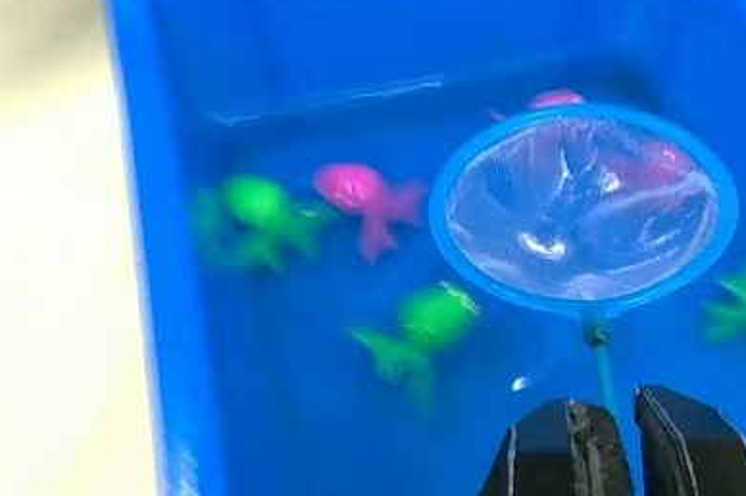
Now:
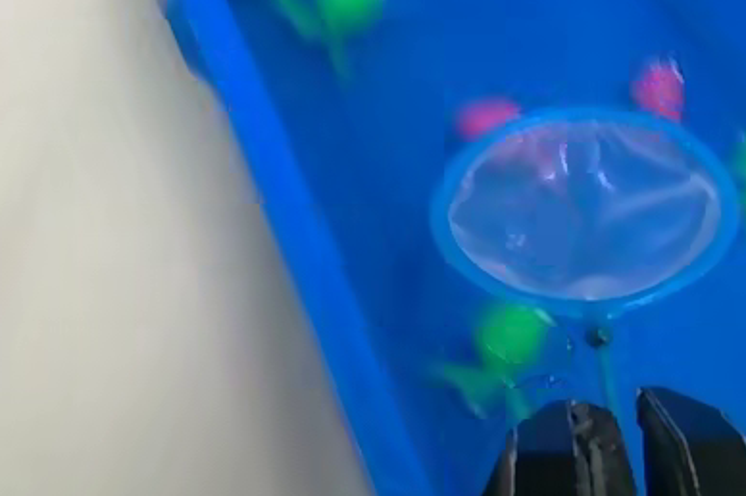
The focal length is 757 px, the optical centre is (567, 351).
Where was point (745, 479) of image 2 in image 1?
on the gripper
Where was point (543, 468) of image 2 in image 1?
on the gripper
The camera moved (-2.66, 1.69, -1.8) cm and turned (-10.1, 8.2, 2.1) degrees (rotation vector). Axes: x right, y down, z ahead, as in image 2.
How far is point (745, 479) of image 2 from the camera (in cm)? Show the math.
Same point in image 1: it moves with the camera, so can't triangulate
Estimated depth ≈ 7.1 cm
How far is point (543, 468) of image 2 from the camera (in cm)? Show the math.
Same point in image 1: it moves with the camera, so can't triangulate
Estimated depth ≈ 7.3 cm
